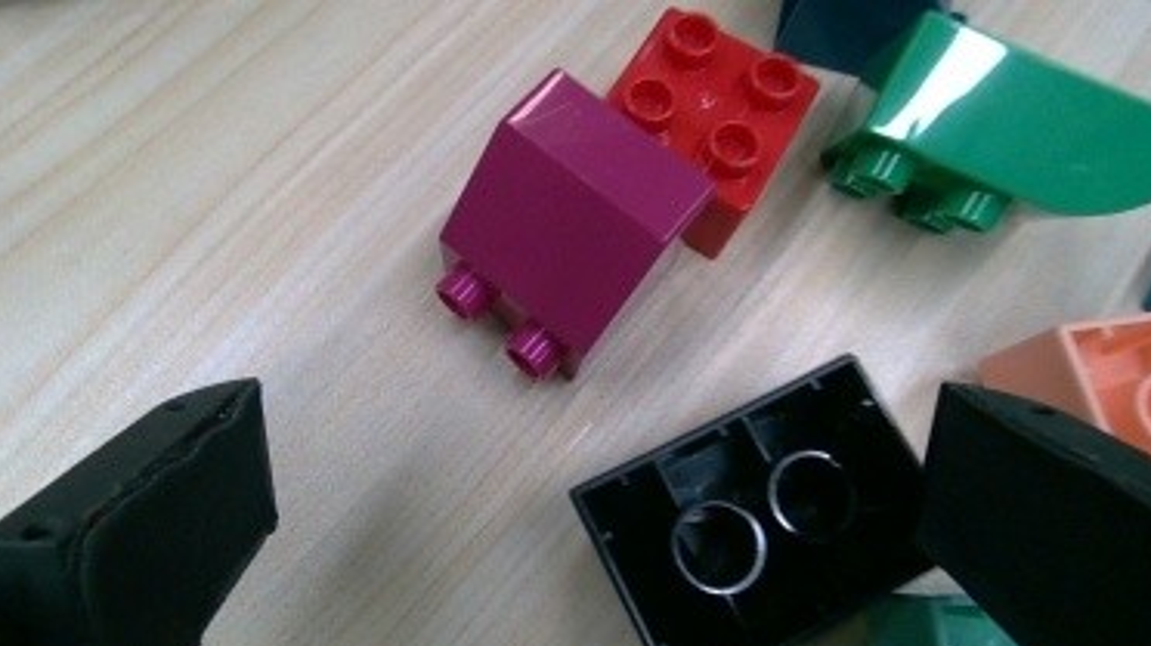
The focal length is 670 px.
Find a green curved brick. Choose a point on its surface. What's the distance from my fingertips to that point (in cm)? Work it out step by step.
Where the fingertips would meet: at (588, 415), depth: about 11.4 cm
Green curved brick: at (1007, 131), depth: about 10.5 cm
Forward = object depth - fingertip depth = 10.5 - 11.4 = -0.9 cm
Right of the fingertips: about 6.5 cm
Down from the fingertips: about -4.5 cm
Straight-line distance = sqrt(forward^2 + right^2 + down^2) = sqrt((-0.9)^2 + 6.5^2 + (-4.5)^2) = 8.0 cm
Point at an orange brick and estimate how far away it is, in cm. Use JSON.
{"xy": [1112, 384], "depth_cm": 10.6}
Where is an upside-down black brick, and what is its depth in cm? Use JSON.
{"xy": [759, 570], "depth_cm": 9.3}
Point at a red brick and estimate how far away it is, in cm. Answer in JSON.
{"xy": [719, 106], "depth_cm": 11.8}
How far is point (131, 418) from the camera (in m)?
0.118
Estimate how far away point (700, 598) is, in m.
0.093
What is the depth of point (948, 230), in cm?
12.7
